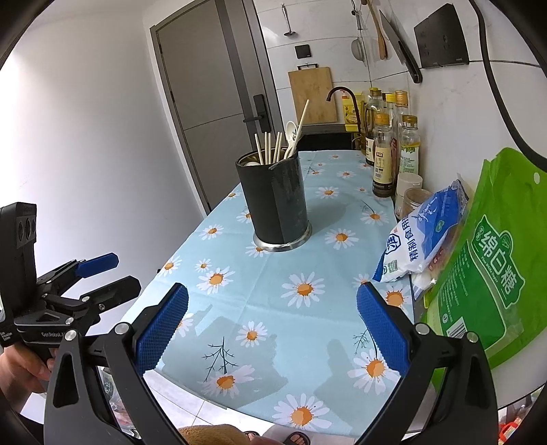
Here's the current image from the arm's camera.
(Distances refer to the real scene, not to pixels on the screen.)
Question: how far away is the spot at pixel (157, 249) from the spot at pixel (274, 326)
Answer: 1.59 m.

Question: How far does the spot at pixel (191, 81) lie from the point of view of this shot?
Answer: 1.24 m.

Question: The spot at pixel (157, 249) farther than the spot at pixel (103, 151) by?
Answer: 0.54 m.

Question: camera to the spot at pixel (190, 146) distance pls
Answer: 1.61 m.

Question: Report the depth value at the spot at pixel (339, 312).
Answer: 0.25 m.

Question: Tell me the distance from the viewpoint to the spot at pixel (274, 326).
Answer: 0.26 m.

